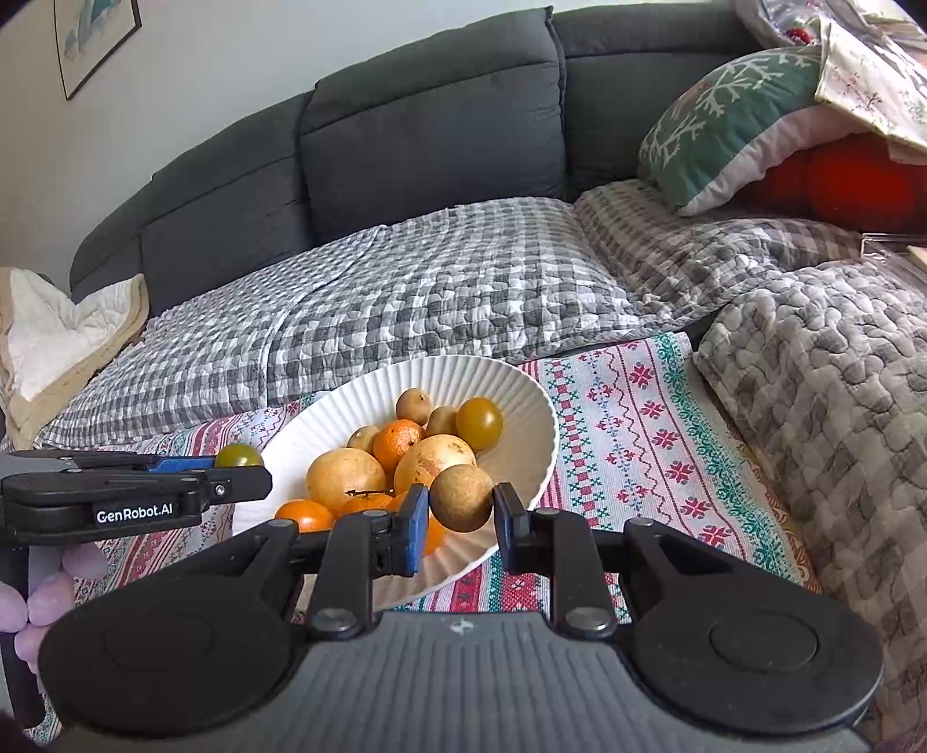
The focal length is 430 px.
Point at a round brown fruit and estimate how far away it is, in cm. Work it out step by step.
Position in the image: (461, 499)
Edges: (458, 531), (462, 464)
Apparent size = √((462 − 458)² + (531 − 464)²) = 67 px
True size ≈ 2.2 cm
Depth = focal length × true size ÷ apparent size = 430 × 2.2 ÷ 67 = 14.1 cm
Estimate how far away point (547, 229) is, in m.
0.543
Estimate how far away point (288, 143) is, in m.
0.831
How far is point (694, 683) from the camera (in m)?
0.039
